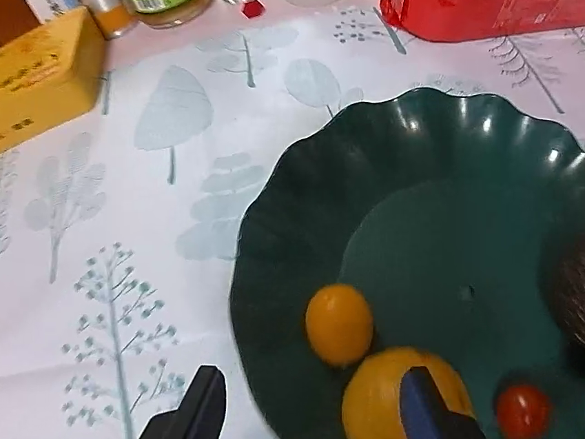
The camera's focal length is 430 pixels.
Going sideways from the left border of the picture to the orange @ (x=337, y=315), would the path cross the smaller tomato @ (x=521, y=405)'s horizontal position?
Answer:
no
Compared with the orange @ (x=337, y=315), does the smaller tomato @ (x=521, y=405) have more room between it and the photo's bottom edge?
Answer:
no
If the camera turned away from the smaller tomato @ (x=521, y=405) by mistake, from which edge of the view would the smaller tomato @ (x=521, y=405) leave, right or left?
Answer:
right
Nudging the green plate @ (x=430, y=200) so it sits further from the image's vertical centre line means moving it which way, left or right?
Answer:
right
